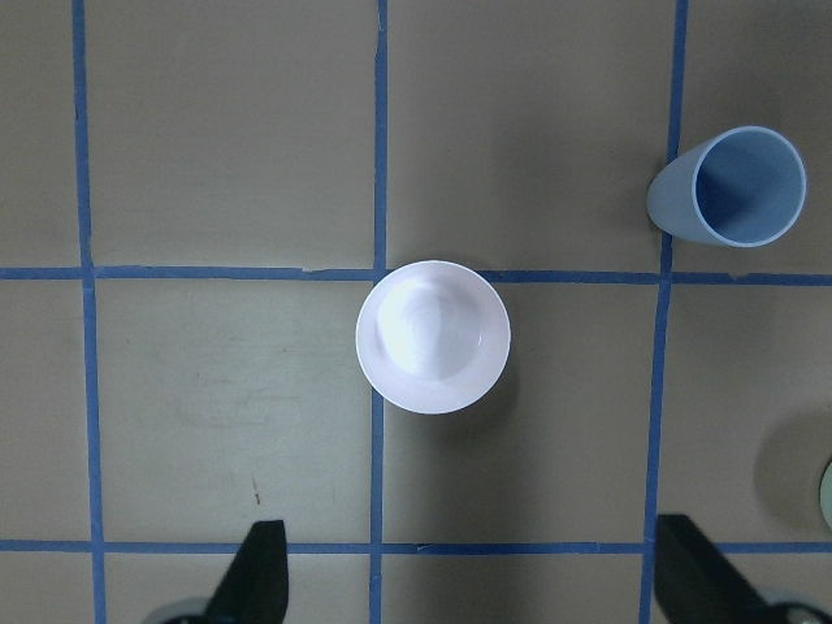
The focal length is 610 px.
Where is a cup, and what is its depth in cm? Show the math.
Position in the image: (732, 191)
Opposite edges: (650, 186), (805, 186)
Apparent size = 805 − 650 = 155 px
Physical size ≈ 10.7 cm
Depth = focal length × physical size ÷ apparent size = 610 × 10.7 ÷ 155 = 42.1 cm
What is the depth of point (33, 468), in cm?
51.6
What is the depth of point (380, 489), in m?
0.523
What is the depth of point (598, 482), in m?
0.527
